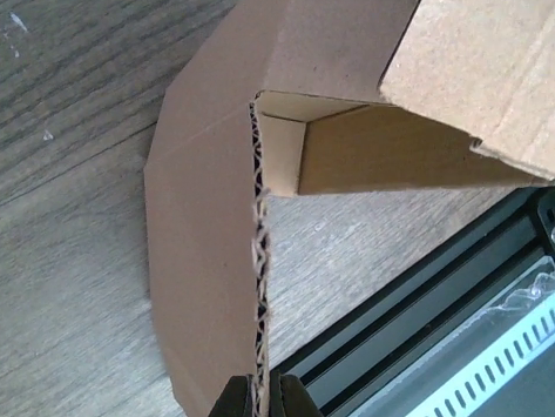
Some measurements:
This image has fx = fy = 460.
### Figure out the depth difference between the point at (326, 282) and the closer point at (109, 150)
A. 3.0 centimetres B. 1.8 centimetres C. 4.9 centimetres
C.

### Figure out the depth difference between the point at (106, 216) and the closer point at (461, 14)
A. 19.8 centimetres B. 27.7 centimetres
A.

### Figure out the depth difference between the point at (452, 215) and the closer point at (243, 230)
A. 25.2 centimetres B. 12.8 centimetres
A.

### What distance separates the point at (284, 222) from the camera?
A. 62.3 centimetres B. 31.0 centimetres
B.

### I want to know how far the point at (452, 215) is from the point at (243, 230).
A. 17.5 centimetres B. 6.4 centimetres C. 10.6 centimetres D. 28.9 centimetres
D.

